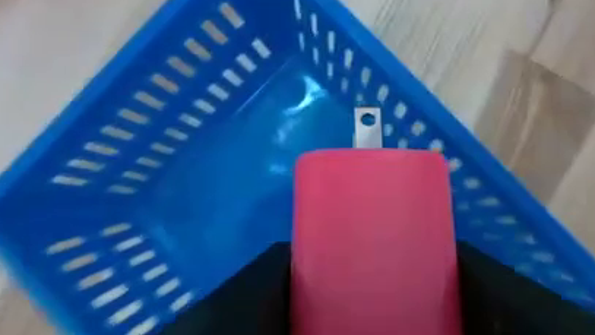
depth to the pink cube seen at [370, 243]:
3 in
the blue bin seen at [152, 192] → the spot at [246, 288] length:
4 in
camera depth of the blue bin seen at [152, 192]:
7 in
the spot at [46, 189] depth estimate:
6 in
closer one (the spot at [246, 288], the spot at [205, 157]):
the spot at [246, 288]
